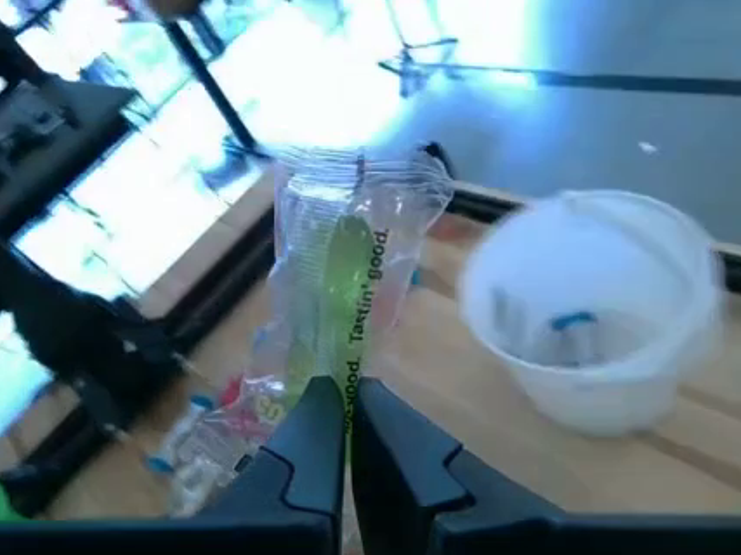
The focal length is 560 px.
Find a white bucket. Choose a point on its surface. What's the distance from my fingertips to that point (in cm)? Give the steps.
Where the fingertips would meet: at (354, 401), depth: about 10.9 cm
White bucket: at (590, 293), depth: about 44.2 cm
Forward = object depth - fingertip depth = 44.2 - 10.9 = 33.3 cm
Right of the fingertips: about 21.9 cm
Down from the fingertips: about -2.8 cm
Straight-line distance = sqrt(forward^2 + right^2 + down^2) = sqrt(33.3^2 + 21.9^2 + (-2.8)^2) = 40.0 cm
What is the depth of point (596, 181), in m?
1.713
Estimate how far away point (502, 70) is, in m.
2.328
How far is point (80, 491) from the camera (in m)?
0.618
